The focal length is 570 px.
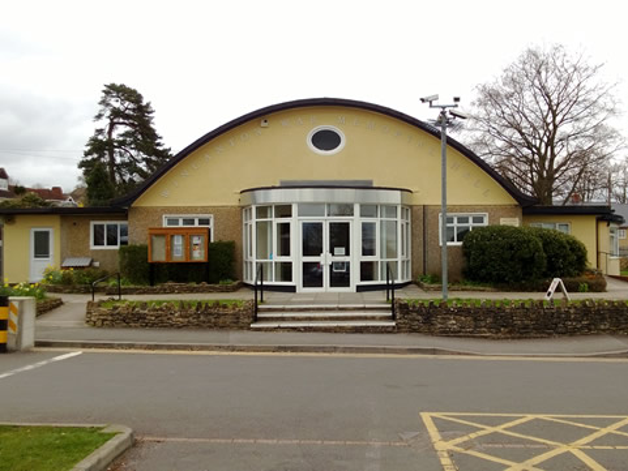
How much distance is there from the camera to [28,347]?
455 inches

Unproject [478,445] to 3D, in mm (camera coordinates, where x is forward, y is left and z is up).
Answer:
(5784, -1680, -2145)

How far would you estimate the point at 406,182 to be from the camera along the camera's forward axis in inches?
796

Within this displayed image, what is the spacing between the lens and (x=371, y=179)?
20268 mm

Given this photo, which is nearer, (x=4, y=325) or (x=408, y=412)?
(x=408, y=412)

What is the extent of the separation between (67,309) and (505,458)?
13.4m

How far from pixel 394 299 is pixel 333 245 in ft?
12.7

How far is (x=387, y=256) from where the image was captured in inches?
719

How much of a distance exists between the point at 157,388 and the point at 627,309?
34.9 ft

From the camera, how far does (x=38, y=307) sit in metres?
15.3

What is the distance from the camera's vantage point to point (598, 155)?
33.4 m

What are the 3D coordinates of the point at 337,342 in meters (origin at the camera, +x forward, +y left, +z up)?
(12.03, -0.50, -2.25)

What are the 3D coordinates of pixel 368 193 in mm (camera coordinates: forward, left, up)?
(17841, -1720, 1307)

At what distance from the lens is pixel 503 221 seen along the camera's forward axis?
65.7ft

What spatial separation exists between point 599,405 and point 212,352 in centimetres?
700

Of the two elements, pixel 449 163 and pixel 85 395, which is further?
pixel 449 163

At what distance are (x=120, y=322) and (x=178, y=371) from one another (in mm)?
4560

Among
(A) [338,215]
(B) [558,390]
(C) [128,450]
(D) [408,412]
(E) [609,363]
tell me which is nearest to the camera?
(C) [128,450]

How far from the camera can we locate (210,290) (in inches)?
709

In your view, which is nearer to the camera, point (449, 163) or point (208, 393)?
point (208, 393)

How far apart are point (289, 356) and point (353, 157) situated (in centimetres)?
1081

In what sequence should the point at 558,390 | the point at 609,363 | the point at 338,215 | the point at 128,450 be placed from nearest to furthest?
the point at 128,450 → the point at 558,390 → the point at 609,363 → the point at 338,215

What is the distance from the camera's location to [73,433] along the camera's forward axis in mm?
5796
